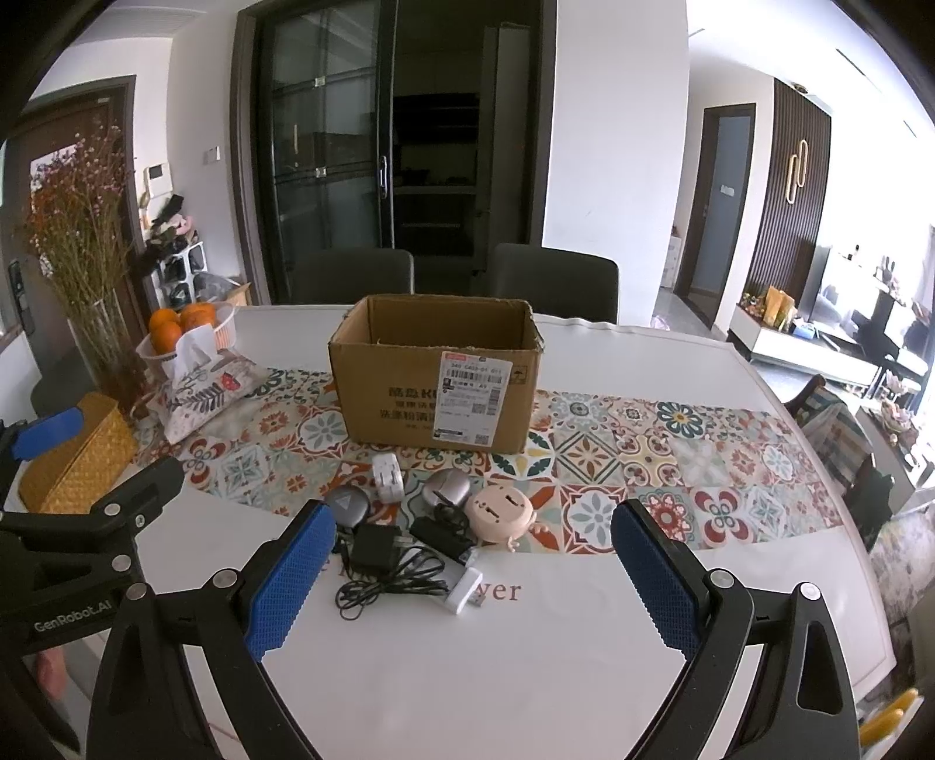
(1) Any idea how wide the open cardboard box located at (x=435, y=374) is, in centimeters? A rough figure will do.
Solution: 24
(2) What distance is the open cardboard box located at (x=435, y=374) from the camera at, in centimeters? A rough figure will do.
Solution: 40
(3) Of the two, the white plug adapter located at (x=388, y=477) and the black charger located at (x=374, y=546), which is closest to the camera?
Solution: black charger
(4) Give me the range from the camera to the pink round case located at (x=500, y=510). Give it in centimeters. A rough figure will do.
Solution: 36
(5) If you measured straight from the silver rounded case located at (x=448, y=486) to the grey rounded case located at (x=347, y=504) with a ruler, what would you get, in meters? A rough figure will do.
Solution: 0.11
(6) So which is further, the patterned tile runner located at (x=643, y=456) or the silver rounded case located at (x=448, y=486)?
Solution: patterned tile runner
